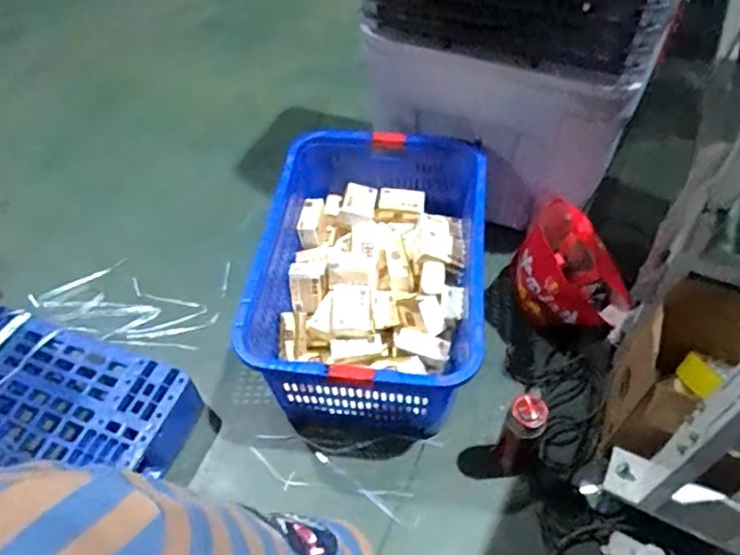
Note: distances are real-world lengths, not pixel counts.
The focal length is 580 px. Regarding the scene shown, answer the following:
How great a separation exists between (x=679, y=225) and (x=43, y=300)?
5.034 ft

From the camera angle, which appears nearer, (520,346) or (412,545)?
(412,545)

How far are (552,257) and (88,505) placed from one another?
4.194 feet

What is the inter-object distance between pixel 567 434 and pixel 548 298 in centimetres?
32.4

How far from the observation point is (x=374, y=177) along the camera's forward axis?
160.5 centimetres

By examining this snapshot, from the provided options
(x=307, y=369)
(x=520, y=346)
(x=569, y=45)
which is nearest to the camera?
(x=307, y=369)

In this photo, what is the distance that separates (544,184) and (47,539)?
1.475 meters

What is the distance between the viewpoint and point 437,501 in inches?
52.27

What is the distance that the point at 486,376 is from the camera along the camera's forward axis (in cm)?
153.5

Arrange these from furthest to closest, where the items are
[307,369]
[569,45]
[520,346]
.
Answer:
[520,346]
[569,45]
[307,369]

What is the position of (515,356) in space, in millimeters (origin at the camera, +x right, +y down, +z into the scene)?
(377, 205, 1514)

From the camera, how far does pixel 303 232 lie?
59.40 inches

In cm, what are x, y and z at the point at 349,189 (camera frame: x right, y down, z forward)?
(-5.7, -24.3, 161.8)

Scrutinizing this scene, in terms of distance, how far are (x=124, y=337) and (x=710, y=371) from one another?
1405 millimetres

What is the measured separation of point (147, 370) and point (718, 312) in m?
1.224

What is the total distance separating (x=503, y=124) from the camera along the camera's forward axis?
4.781 feet

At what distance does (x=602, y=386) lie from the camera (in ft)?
4.563

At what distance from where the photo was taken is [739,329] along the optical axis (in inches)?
43.88

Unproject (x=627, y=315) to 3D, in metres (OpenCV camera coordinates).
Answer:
(0.574, 0.084, 1.300)

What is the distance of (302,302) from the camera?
1.487 meters

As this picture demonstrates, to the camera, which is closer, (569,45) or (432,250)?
(569,45)

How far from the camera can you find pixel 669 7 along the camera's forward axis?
1.100m

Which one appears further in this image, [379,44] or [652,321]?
[379,44]
